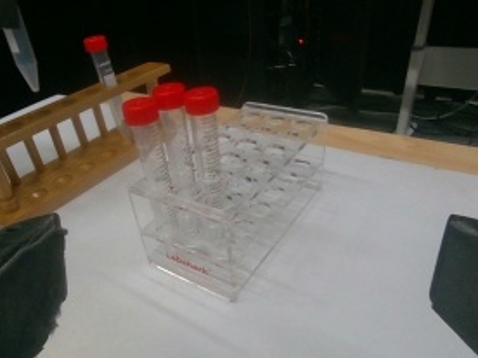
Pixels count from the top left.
Looking through the camera, the red cap at x=200, y=97 is about 22.0 centimeters away.
As the crow flies, the red cap at x=200, y=97 to the wooden tube rack at x=30, y=194 is 23.2 centimeters.
In camera coordinates, the wooden tube rack at x=30, y=194 has a depth of 36.9 centimeters.
Measured across, the red cap at x=200, y=97 comes to 2.0 centimeters.
